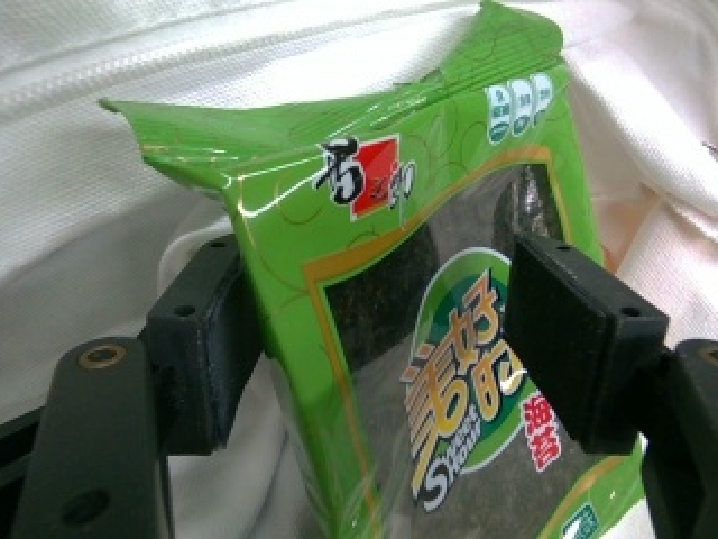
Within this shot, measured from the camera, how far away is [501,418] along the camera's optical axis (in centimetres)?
11.4

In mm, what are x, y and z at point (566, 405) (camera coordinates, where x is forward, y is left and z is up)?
(82, -35, -23)

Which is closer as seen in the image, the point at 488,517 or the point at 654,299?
the point at 488,517

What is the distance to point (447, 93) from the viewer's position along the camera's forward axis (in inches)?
3.68

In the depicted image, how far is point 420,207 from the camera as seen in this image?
0.301 ft

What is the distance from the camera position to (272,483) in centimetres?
11.3

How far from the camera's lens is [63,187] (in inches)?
3.39

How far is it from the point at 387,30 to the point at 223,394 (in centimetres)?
8.9

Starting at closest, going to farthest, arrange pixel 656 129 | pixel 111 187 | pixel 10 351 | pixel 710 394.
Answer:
pixel 710 394 → pixel 111 187 → pixel 10 351 → pixel 656 129

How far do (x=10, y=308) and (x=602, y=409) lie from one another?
0.413ft

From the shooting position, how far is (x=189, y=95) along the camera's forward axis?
0.312ft

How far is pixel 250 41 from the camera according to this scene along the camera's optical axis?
0.314 ft

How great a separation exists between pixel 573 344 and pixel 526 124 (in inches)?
2.01

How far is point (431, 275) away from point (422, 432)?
0.03 meters

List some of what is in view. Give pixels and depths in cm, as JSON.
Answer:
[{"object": "packet", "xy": [418, 225], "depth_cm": 9.2}]

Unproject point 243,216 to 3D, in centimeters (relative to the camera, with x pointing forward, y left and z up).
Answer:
(6.3, 1.5, 0.7)

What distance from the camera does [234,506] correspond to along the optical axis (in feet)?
0.35
